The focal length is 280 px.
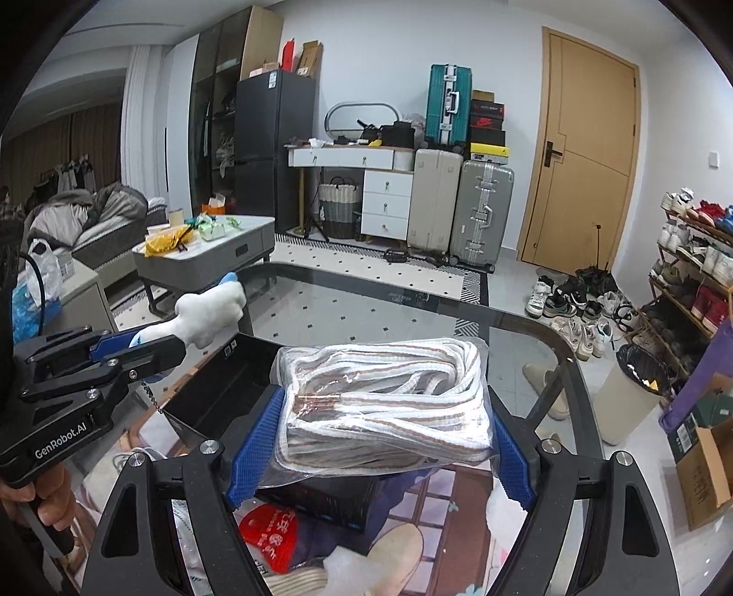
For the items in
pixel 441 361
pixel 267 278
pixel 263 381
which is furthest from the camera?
pixel 267 278

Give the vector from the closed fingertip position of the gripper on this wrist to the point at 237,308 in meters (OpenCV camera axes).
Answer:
(-0.091, -0.042, 0.034)

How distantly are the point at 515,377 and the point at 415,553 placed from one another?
305 mm

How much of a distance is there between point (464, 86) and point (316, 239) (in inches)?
62.77

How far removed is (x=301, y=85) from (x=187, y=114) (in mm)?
1360

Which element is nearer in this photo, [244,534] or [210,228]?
[244,534]

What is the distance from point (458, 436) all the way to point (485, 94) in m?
2.185

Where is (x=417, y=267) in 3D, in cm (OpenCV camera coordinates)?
(23.7, -31.8, 178.0)

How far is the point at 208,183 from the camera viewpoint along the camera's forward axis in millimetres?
2204

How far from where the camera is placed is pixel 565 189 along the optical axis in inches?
67.40

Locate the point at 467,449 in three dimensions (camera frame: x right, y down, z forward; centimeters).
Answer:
(2.9, 4.4, 8.3)

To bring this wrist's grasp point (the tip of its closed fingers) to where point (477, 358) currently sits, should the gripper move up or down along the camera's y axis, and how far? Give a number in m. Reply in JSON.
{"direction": "up", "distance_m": 0.020}

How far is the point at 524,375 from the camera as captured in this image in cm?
39.4

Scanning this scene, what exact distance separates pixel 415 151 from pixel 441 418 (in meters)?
1.928

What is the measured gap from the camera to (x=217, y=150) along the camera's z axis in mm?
2023

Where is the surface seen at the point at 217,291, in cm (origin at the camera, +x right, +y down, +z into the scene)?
(-10.1, -1.6, 15.3)

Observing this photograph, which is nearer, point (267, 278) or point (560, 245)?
point (267, 278)

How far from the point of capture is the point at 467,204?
5.390 feet

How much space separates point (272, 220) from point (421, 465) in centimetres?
139.5

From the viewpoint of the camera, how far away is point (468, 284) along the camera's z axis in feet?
5.341

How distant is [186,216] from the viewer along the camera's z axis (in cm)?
243.5

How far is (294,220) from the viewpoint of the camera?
2259 mm

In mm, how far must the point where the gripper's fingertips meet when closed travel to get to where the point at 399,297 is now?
420

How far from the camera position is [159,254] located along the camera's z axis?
0.864 metres

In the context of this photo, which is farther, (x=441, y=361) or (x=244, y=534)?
(x=244, y=534)

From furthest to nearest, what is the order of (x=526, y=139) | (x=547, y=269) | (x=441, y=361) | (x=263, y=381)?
(x=547, y=269) → (x=526, y=139) → (x=263, y=381) → (x=441, y=361)

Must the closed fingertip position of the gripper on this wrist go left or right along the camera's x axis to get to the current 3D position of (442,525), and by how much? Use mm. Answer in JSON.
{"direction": "right", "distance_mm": 51}
